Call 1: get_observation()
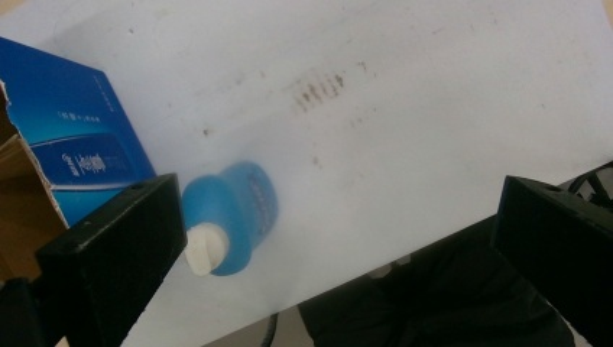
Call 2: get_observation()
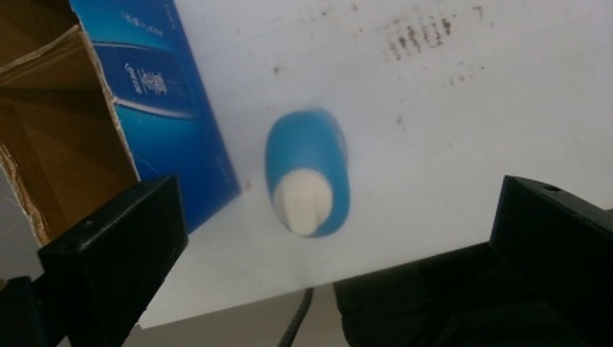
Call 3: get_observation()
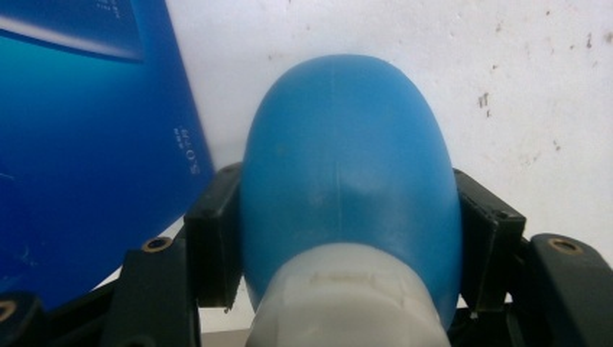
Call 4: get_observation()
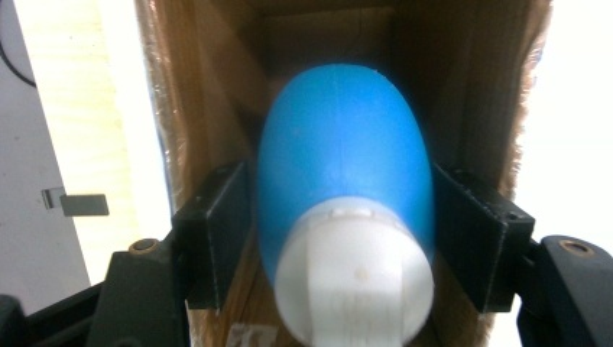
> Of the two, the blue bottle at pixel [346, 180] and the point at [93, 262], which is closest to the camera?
Of the blue bottle at pixel [346, 180] and the point at [93, 262], the lower depth value goes to the blue bottle at pixel [346, 180].
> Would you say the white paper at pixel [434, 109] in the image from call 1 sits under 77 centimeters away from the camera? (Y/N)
Y
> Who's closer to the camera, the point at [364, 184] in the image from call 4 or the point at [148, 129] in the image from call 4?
Out of the point at [364, 184] in the image from call 4 and the point at [148, 129] in the image from call 4, closest to the camera is the point at [364, 184] in the image from call 4.
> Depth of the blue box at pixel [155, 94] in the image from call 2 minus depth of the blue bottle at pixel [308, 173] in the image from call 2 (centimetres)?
From the viewpoint, the blue box at pixel [155, 94] in the image from call 2 is farther than the blue bottle at pixel [308, 173] in the image from call 2 by approximately 7.6 centimeters.
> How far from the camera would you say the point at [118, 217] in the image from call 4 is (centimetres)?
The photo places the point at [118, 217] in the image from call 4 at a depth of 29.9 centimeters.
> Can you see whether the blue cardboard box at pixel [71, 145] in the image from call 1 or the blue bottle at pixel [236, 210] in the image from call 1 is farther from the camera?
Checking the blue cardboard box at pixel [71, 145] in the image from call 1 against the blue bottle at pixel [236, 210] in the image from call 1, the farther from the camera turns out to be the blue cardboard box.
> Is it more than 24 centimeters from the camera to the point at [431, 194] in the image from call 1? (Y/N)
Y
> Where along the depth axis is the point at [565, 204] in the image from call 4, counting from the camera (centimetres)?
The range from the camera to the point at [565, 204] in the image from call 4 is 25.3 centimeters.
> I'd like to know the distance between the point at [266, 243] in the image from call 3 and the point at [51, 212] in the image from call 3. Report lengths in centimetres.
Taking depth into account, the point at [266, 243] in the image from call 3 and the point at [51, 212] in the image from call 3 are 9.2 centimeters apart.
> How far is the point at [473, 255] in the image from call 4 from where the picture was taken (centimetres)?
Judging by eye, the point at [473, 255] in the image from call 4 is 7.6 centimeters from the camera.
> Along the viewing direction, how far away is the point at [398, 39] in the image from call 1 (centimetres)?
The range from the camera to the point at [398, 39] in the image from call 1 is 37.8 centimeters.
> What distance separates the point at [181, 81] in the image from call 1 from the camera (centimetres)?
The photo places the point at [181, 81] in the image from call 1 at a depth of 39.6 centimeters.
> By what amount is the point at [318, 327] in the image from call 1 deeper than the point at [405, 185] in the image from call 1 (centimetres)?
Seen from the camera, the point at [318, 327] in the image from call 1 lies further off than the point at [405, 185] in the image from call 1 by about 16.6 centimeters.
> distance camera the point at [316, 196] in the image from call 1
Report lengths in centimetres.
The distance between the lens and the point at [316, 196] in the image from call 1 is 40.6 centimeters.
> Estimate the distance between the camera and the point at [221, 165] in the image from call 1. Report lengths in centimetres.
Measured from the camera, the point at [221, 165] in the image from call 1 is 40.6 centimeters away.
